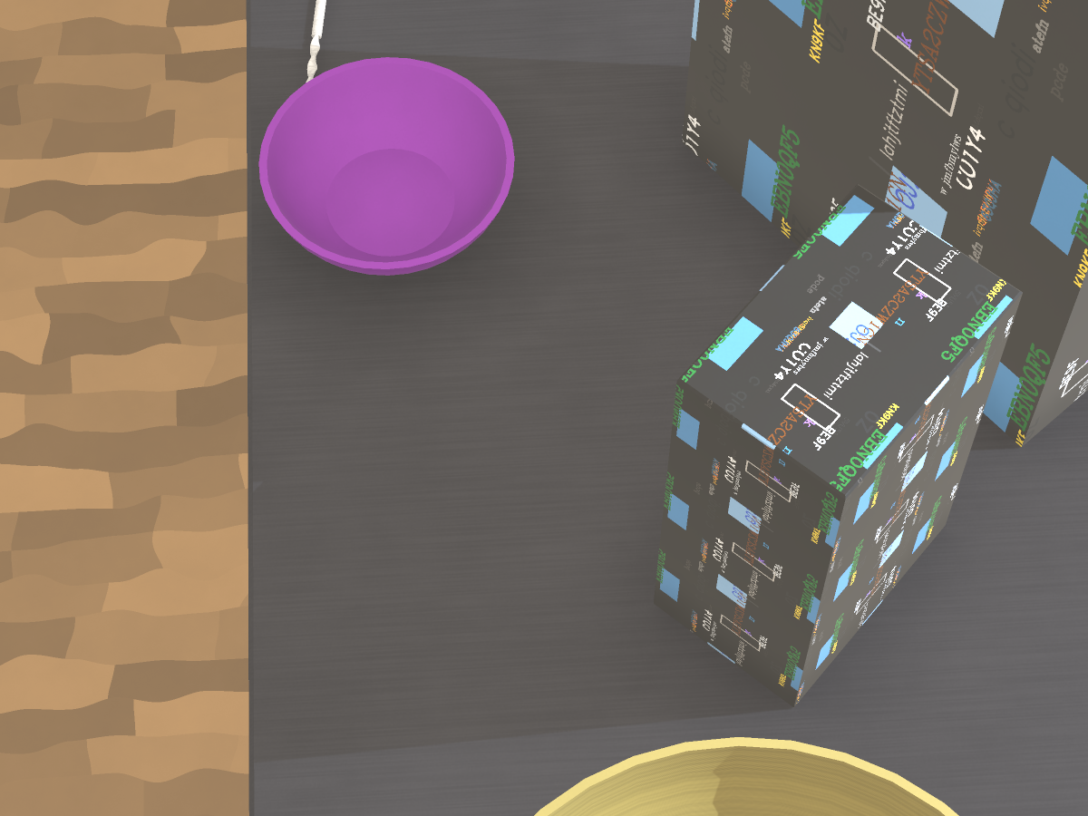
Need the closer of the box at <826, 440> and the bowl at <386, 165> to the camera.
The box.
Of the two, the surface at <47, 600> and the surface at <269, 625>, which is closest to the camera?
The surface at <269, 625>.
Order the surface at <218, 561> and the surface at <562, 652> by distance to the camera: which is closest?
The surface at <562, 652>.
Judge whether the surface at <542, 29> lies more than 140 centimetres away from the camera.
No.
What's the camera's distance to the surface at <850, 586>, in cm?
81.7 centimetres.
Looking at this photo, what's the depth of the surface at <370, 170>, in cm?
97.1 centimetres.
